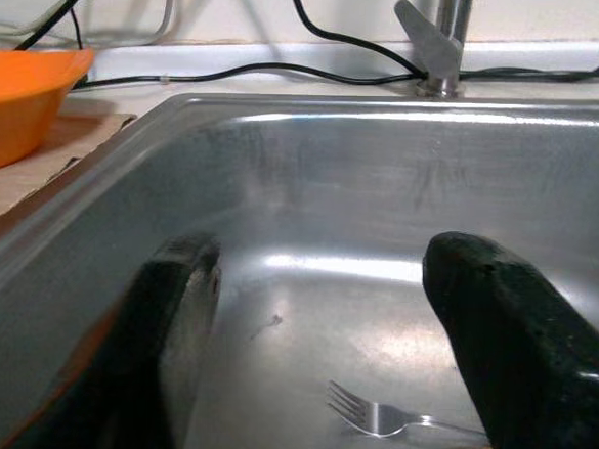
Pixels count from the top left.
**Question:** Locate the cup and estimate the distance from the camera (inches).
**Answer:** Not in this picture

**Question:** How far into the scene is the spot at pixel <94, 40>, counting from the camera?
**Answer:** 18.6 inches

**Question:** Give a pixel on a silver fork, and its distance along the optical axis in inches.
**Answer:** <379, 415>, 12.6 inches

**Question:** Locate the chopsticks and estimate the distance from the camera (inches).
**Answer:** Not visible

**Question:** I'm wondering how far the spot at pixel <69, 170> is from the spot at pixel <292, 66>.
**Answer:** 10.1 inches

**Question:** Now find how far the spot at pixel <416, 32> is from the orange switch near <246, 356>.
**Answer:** Not visible

